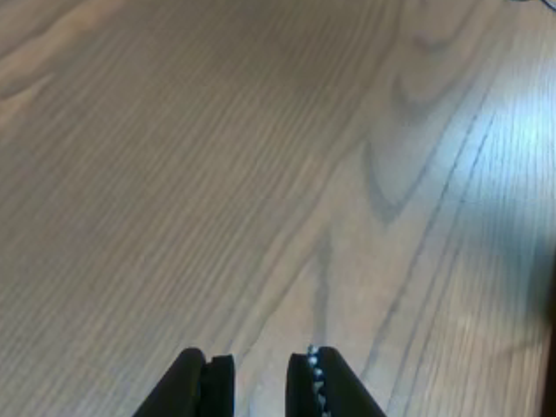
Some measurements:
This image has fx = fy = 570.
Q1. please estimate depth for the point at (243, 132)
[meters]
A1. 0.354

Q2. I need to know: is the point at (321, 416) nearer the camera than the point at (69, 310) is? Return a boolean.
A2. True

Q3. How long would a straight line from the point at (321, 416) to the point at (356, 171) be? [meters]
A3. 0.313

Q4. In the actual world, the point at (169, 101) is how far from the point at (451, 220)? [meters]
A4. 0.219

